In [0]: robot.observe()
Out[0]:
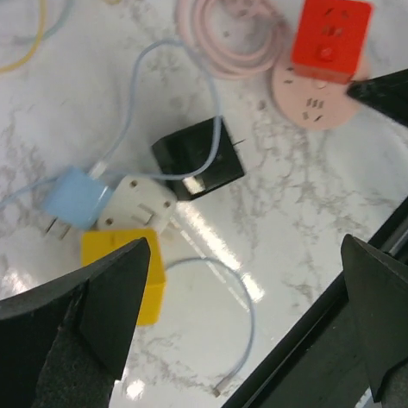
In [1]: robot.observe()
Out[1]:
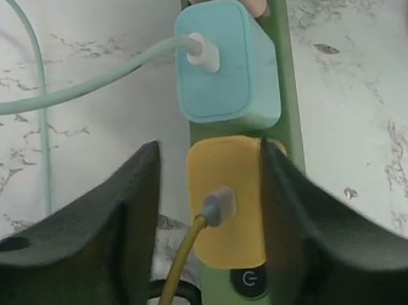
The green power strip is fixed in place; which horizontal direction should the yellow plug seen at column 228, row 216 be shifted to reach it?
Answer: right
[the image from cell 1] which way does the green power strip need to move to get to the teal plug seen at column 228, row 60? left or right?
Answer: left
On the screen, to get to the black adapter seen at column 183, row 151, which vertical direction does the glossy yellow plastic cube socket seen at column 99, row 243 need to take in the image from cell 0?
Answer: up
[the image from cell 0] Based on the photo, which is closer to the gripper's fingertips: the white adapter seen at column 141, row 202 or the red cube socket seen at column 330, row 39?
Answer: the white adapter
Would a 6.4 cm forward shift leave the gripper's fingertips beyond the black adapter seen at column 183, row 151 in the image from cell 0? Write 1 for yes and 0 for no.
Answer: 0
